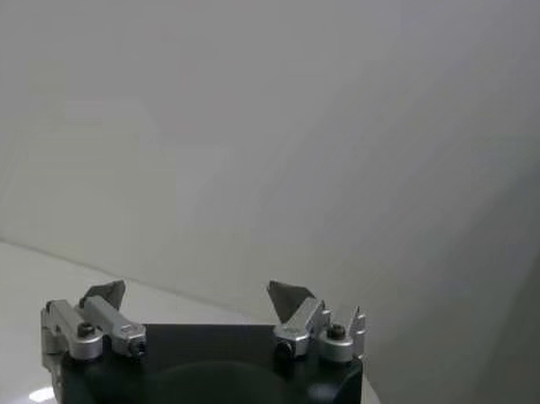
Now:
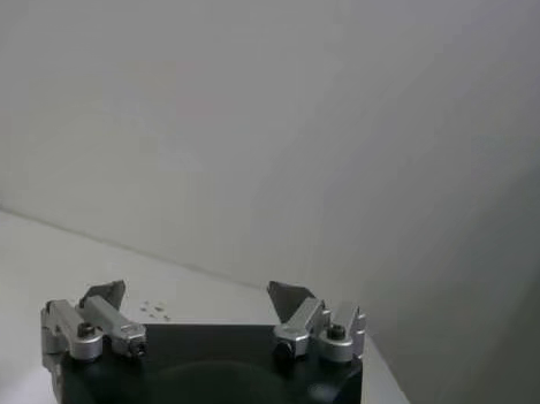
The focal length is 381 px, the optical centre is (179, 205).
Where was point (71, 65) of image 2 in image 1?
[51, 89]
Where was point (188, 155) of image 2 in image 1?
[168, 176]
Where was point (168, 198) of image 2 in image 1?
[149, 219]
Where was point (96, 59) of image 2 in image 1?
[75, 83]
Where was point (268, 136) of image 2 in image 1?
[247, 155]
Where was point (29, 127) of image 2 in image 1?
[8, 151]
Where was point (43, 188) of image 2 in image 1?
[23, 211]
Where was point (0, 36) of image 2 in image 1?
out of view
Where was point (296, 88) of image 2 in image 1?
[272, 107]
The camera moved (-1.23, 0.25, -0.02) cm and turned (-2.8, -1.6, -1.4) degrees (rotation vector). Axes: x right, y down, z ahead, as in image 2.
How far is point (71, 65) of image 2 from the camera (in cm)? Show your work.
In image 1: (51, 89)
Lens distortion: small
Corrected for the turn = (51, 89) rotated by (2.8, 1.6, 1.4) degrees = (64, 66)
Parallax in x = 64 - 71 = -7 px, too small to triangulate
Depth ≈ 59.6 cm
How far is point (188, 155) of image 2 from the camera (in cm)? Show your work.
In image 1: (168, 176)
Lens distortion: small
Corrected for the turn = (168, 176) rotated by (2.8, 1.6, 1.4) degrees = (180, 157)
Parallax in x = 180 - 188 = -8 px, too small to triangulate
Depth ≈ 58.4 cm
